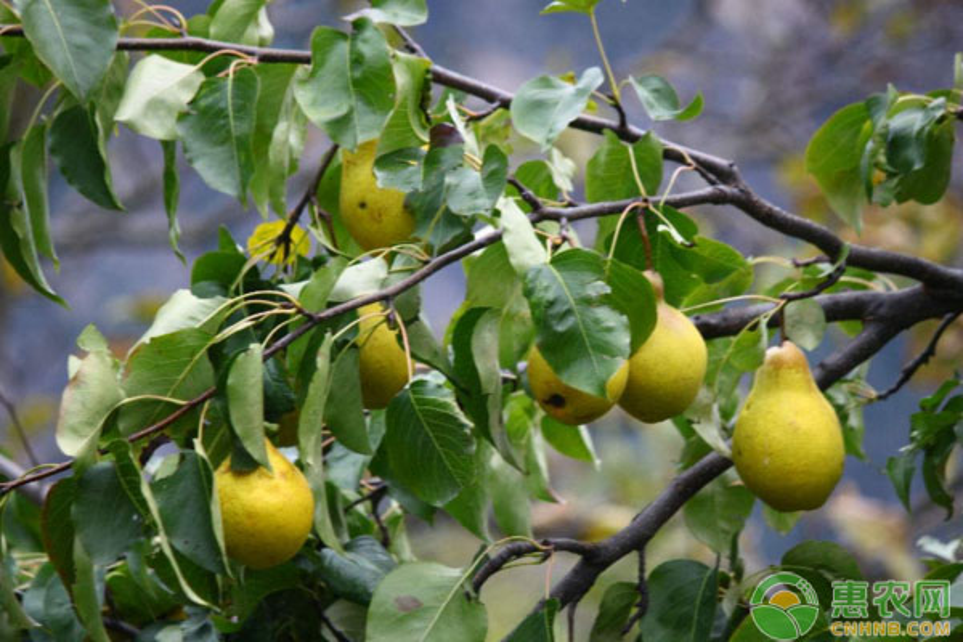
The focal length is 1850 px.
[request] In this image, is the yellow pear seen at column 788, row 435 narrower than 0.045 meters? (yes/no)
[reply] no
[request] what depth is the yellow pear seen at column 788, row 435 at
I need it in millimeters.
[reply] 1043
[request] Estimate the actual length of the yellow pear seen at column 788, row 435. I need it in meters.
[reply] 0.09
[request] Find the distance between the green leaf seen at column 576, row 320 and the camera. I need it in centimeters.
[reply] 93
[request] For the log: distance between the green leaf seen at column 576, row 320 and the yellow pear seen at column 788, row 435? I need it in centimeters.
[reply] 18
